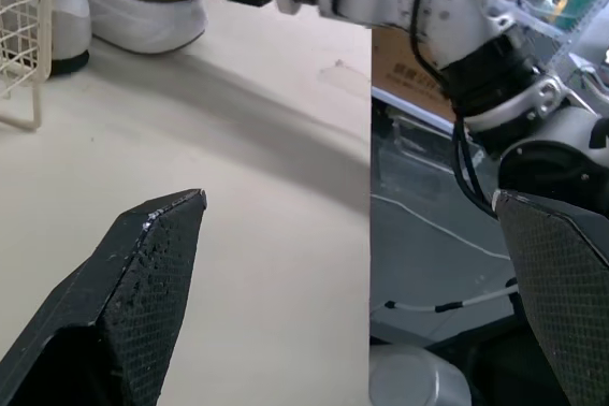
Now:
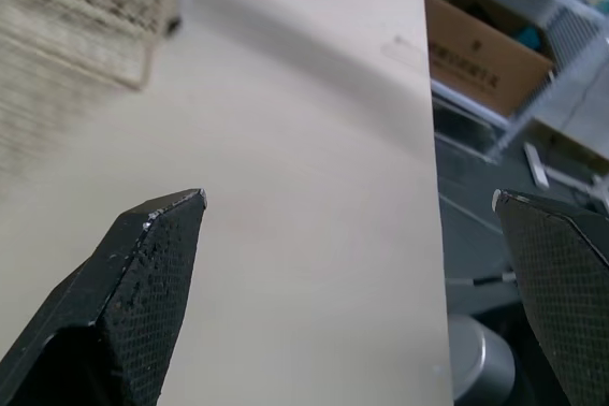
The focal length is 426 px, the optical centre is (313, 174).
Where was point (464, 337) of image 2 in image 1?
[416, 373]
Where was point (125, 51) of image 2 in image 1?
[19, 88]
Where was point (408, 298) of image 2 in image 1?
[325, 343]
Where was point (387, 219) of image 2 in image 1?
[308, 255]
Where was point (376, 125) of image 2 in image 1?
[306, 153]
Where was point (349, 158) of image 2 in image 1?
[271, 190]
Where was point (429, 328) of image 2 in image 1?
[347, 376]
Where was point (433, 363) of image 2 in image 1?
out of view
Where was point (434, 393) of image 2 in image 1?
out of view
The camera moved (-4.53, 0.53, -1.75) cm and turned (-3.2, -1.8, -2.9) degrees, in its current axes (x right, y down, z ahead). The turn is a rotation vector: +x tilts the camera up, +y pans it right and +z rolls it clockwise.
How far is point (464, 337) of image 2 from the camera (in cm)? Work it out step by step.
In image 1: (416, 373)
Lens distortion: small
With the camera's turn undone = (416, 373) rotated by (3.2, 1.8, 2.9) degrees = (418, 351)
Parallax in x = 418 - 464 = -46 px
Pixels from centre = 418 - 313 = 105 px
Depth = (focal length * move right - pixels from centre * move ahead) / parallax = (426 * (-4.53) - 105 * (-1.75)) / (-46) = (-1929.78 - (-183.75)) / (-46) = -1746.03 / (-46) = 38.0 cm
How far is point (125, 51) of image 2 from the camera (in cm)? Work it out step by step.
In image 1: (19, 88)
Lens distortion: small
With the camera's turn undone = (19, 88) rotated by (3.2, 1.8, 2.9) degrees = (40, 51)
Parallax in x = 40 - 125 = -85 px
Pixels from centre = 40 - 313 = -273 px
Depth = (focal length * move right - pixels from centre * move ahead) / parallax = (426 * (-4.53) - (-273) * (-1.75)) / (-85) = (-1929.78 - 477.75) / (-85) = -2407.53 / (-85) = 28.3 cm
